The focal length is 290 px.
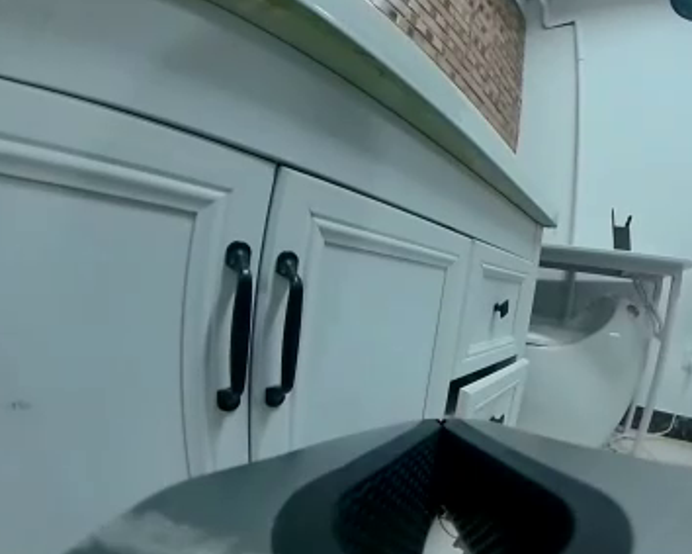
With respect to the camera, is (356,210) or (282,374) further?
(356,210)

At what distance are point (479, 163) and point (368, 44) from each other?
0.746 feet

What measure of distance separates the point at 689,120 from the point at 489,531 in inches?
74.18

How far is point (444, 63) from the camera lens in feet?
3.167

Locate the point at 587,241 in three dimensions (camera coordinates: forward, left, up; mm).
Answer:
(1106, -1149, 170)

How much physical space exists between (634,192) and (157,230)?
1680 mm

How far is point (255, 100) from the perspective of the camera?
200 mm

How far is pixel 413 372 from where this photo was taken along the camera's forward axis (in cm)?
35.7

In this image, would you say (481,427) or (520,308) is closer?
(481,427)

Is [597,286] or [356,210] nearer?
[356,210]

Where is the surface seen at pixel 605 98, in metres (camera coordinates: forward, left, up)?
(1.028, -1.326, 0.988)

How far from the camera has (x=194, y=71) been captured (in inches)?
6.76

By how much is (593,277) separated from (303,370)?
140.7 centimetres

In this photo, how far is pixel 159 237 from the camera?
18.7cm

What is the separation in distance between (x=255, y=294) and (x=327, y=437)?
0.535 feet

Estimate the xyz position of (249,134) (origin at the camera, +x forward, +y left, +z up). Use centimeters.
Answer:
(20.4, 7.3, 10.0)

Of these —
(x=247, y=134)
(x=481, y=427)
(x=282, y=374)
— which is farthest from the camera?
(x=282, y=374)

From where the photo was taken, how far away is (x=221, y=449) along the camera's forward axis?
0.220 meters

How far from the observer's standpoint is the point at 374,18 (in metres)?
0.193

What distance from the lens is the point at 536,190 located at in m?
0.448

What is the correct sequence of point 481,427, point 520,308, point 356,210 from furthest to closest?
point 520,308, point 356,210, point 481,427

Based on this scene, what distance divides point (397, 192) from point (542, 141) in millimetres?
1570

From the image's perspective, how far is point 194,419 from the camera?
0.683 feet
